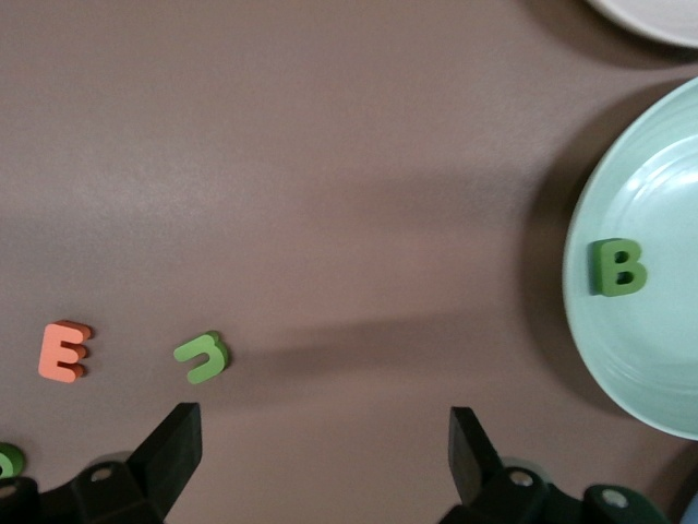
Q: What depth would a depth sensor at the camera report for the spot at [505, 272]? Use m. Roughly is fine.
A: Around 0.24 m.
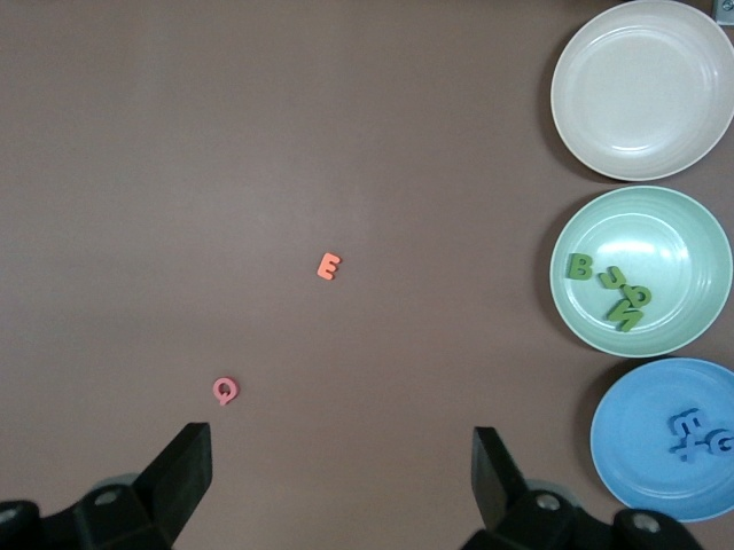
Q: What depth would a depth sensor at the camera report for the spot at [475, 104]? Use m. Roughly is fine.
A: Around 0.54 m.
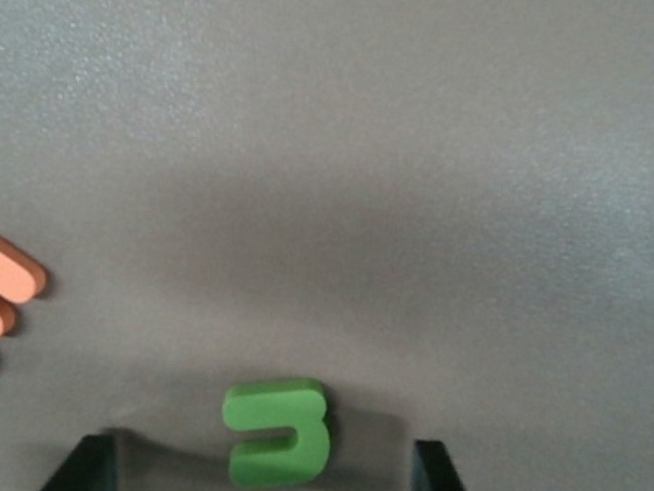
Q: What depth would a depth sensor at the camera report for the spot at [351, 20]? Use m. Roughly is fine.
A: Around 0.14 m.
